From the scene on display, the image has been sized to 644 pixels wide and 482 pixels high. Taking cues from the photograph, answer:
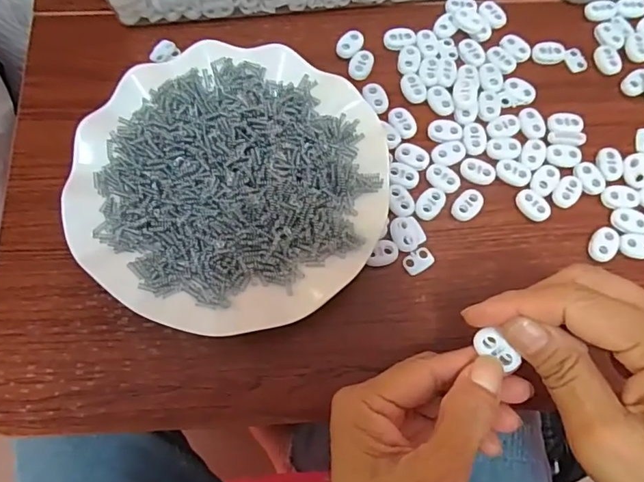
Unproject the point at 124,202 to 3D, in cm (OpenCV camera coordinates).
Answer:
(-11.7, -2.3, 28.9)

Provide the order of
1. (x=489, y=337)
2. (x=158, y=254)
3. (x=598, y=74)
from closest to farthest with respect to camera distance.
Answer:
(x=489, y=337), (x=158, y=254), (x=598, y=74)

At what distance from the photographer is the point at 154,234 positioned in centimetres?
28.5

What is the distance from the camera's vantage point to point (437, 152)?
32.6 cm

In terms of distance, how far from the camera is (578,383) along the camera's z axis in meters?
0.199

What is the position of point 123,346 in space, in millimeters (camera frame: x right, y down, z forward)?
(-117, 63, 285)

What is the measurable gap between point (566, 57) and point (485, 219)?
5.49 inches

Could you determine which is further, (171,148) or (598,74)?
(598,74)

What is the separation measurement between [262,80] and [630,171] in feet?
0.799

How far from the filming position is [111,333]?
28.5 centimetres

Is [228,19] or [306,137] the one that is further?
[228,19]

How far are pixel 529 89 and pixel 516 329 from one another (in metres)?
0.199

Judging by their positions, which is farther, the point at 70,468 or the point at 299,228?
the point at 70,468

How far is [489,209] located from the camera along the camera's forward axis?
31.9cm

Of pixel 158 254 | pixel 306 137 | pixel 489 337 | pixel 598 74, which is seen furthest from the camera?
pixel 598 74

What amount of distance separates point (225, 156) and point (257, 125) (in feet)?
0.092

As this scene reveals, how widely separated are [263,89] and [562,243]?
0.211 m

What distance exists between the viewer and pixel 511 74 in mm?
349

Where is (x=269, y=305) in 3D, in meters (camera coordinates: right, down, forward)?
(-0.030, 0.036, 0.275)

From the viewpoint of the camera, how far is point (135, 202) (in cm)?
28.9

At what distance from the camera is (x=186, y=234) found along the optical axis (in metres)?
0.286

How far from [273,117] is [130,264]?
0.124m

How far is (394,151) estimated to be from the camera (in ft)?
1.068
